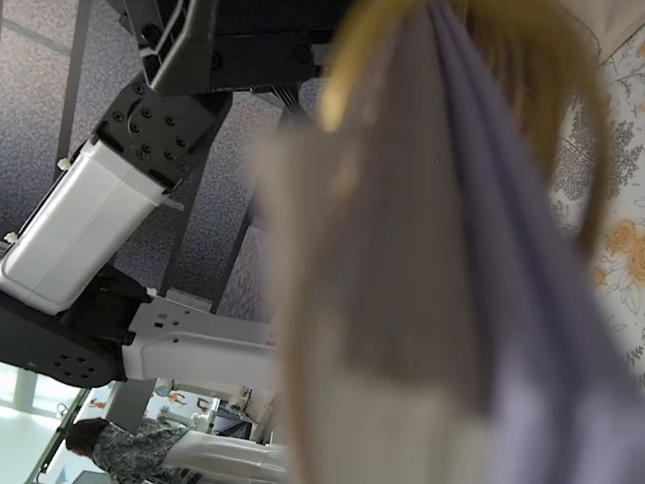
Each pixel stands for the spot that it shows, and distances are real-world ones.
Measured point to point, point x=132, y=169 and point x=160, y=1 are 173 mm apart.
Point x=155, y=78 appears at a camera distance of 219 mm.
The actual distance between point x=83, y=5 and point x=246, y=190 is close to 275 mm.
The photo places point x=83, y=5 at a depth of 665 mm.
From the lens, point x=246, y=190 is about 770 mm away.
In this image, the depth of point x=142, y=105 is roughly 324 mm.
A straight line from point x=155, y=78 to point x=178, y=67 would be 14 mm long.
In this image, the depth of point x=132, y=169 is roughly 357 mm.
